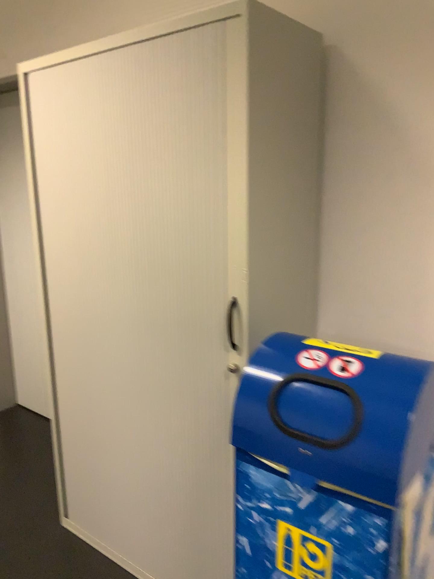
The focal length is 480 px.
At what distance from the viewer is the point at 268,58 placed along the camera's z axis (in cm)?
127

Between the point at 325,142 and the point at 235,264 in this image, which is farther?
the point at 325,142

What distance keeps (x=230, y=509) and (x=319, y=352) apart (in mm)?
640

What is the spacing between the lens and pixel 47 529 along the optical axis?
209cm

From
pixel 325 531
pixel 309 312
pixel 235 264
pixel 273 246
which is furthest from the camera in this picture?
pixel 309 312

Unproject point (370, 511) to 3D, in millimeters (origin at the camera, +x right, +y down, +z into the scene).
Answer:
(296, 436, 921)

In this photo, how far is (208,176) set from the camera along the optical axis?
129cm

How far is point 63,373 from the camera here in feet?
6.21

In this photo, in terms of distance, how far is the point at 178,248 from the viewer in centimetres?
141

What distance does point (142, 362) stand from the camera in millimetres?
1592

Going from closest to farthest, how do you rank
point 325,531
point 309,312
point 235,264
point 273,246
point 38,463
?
point 325,531, point 235,264, point 273,246, point 309,312, point 38,463

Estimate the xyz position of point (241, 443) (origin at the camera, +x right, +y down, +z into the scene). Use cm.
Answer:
(6, 36, 108)

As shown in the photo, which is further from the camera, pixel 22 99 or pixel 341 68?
pixel 22 99

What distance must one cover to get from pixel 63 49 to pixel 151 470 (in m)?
1.45

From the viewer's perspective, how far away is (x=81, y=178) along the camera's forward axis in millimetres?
1622

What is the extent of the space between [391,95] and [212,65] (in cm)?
53

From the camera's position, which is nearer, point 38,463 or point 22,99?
point 22,99

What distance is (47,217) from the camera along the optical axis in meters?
1.79

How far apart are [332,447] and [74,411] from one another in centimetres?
125

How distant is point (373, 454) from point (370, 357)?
0.68 ft

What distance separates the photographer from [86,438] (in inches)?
74.4

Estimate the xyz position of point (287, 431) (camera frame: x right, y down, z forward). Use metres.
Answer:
(0.15, 0.31, 1.01)

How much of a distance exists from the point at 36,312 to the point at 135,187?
1659mm
